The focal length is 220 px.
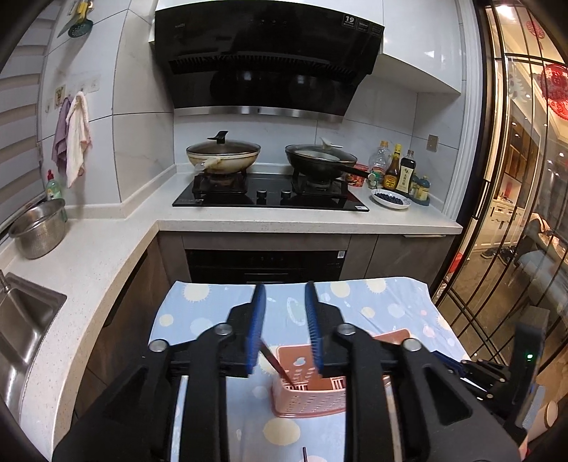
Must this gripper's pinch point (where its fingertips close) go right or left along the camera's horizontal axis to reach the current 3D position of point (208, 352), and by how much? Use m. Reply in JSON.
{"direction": "left", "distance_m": 0.027}

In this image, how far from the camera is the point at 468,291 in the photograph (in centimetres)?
82.1

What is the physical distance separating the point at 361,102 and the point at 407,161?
1.427 feet

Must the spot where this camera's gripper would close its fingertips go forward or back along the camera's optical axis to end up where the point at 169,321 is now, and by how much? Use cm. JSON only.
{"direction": "forward", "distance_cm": 24.9}

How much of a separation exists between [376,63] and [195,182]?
0.99 meters

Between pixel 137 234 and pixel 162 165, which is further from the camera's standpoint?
pixel 162 165

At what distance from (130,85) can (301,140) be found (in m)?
0.90

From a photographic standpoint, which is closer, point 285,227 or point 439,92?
point 285,227

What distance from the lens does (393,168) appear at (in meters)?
1.06

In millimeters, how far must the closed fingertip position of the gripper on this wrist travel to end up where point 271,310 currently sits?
338

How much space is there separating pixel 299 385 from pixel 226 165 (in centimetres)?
74.5

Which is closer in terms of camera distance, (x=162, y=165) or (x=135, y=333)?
(x=135, y=333)

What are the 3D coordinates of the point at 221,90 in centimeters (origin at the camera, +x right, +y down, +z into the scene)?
(-29.9, -66.6, 85.6)

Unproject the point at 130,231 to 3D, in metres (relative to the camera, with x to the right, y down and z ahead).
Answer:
(-0.471, 0.004, 0.548)

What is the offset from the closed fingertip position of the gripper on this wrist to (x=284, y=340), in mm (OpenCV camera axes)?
(0, 176, 253)

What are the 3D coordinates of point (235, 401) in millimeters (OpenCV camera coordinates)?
(-77, 270, 262)

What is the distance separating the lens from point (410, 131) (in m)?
1.15

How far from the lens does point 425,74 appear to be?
25.66 inches

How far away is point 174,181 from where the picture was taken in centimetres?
96.4

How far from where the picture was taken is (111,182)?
54.9cm

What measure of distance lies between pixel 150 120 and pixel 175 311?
790 mm

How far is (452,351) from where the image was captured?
338 millimetres

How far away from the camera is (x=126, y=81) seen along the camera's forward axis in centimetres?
45.7

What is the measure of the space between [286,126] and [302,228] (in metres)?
0.67

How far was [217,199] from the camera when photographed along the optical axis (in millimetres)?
787

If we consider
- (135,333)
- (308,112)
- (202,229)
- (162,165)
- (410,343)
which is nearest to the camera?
(410,343)

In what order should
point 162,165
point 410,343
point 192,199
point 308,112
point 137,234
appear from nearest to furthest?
point 410,343 → point 137,234 → point 192,199 → point 162,165 → point 308,112
